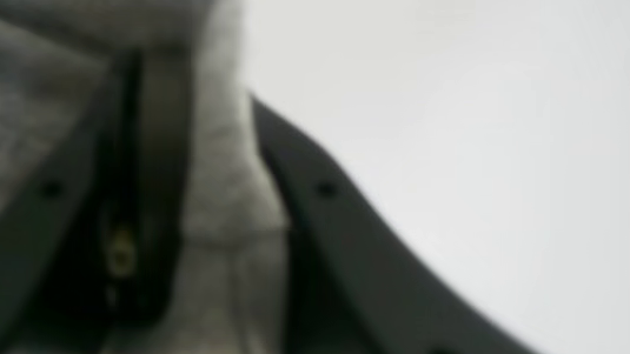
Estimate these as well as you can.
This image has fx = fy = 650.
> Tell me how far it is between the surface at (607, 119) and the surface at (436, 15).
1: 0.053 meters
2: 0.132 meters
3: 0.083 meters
3
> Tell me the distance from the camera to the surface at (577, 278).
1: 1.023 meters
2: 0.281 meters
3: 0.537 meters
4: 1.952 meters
2
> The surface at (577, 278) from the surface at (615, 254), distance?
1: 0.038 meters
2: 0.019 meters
2
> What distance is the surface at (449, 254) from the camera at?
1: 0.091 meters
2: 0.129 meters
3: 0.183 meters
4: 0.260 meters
4
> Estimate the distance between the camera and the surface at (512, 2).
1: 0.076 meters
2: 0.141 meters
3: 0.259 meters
3
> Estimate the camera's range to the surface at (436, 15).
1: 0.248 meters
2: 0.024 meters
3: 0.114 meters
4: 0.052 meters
1
